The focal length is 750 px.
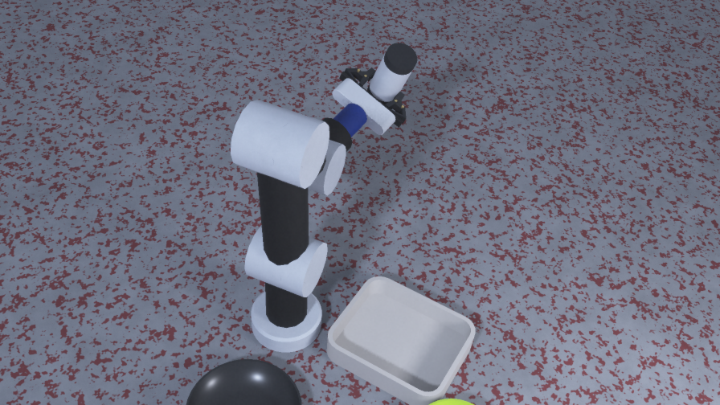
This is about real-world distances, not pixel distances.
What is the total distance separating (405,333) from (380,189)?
324mm

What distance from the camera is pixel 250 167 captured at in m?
0.87

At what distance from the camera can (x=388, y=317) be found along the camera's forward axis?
1.18 meters

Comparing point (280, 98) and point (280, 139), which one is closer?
point (280, 139)

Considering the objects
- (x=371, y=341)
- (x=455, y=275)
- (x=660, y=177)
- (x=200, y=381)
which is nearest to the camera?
(x=200, y=381)

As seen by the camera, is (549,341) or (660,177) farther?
(660,177)

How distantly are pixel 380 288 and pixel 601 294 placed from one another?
373mm

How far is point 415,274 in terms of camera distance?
49.17 inches

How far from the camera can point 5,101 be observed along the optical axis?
1.49 metres

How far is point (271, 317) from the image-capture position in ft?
3.64

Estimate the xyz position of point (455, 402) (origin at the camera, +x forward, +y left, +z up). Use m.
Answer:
(1.045, -0.133, -0.279)

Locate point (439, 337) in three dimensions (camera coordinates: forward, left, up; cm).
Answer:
(115.8, -12.3, -21.0)

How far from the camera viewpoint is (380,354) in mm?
1128

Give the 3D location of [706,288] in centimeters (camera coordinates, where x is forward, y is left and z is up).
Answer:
(127.2, -59.0, -14.7)

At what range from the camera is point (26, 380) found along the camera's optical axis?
1.06 metres

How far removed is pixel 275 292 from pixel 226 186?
0.36 meters

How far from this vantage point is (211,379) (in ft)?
3.46

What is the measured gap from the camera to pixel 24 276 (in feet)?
3.90

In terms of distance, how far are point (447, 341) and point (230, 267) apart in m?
0.37

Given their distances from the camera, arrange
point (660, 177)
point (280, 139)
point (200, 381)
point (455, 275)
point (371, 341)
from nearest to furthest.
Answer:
point (280, 139), point (200, 381), point (371, 341), point (455, 275), point (660, 177)

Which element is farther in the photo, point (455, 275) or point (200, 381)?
point (455, 275)

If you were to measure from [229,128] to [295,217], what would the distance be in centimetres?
59.2

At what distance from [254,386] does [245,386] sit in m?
0.01
